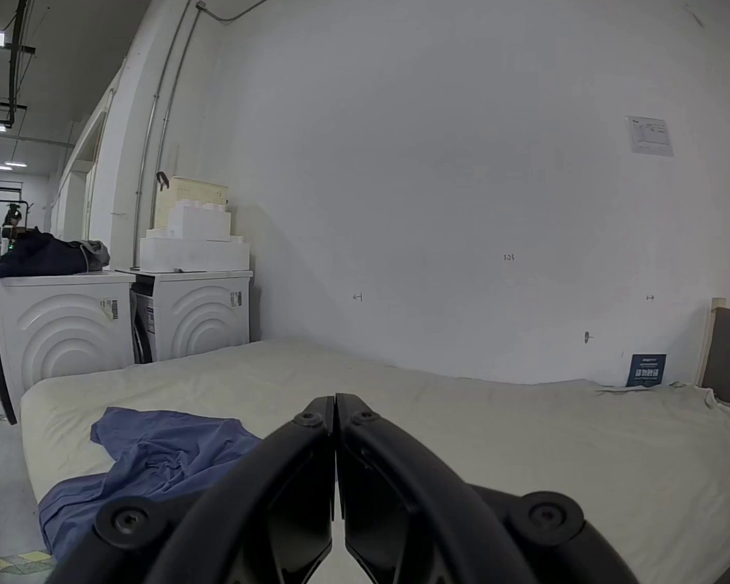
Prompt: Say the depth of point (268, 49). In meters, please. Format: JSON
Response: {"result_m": 1.518}

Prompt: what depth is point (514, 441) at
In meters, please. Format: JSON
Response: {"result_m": 0.609}

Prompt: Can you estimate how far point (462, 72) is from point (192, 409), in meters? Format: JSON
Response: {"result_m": 1.604}

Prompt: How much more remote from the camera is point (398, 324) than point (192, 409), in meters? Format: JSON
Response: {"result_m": 0.610}

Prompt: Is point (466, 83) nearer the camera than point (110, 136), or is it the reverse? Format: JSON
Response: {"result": "point (466, 83)"}

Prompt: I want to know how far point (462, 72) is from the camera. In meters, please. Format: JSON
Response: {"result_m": 1.022}

